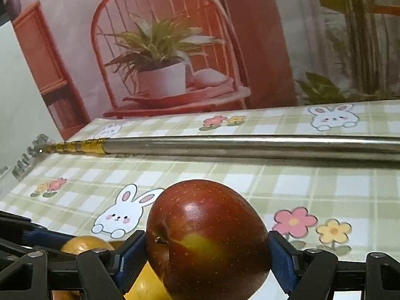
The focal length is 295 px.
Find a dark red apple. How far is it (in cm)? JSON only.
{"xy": [207, 245], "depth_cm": 10.9}
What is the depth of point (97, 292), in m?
0.07
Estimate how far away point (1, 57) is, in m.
1.17
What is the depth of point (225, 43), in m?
0.66
